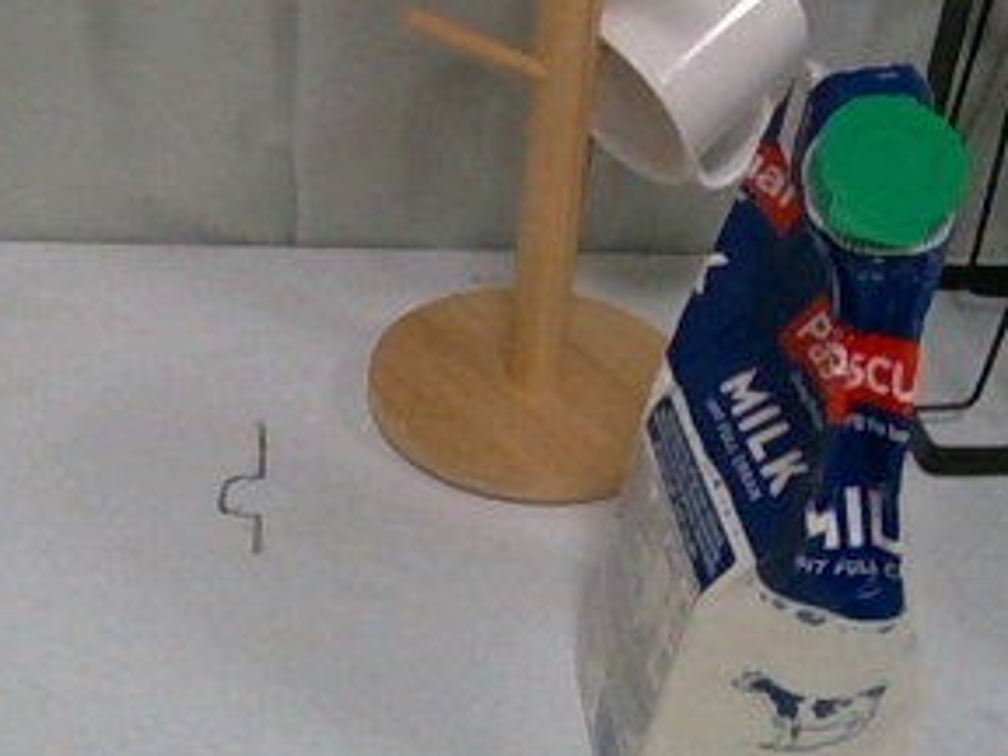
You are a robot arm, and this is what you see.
Q: If this photo were printed on thin paper and viewed from the back against a light, which side would the green cap near 887,173 be on, left or right?
A: left
Q: Moving the green cap near 887,173 which way, right or left, would make it more off-centre in the picture?
A: right
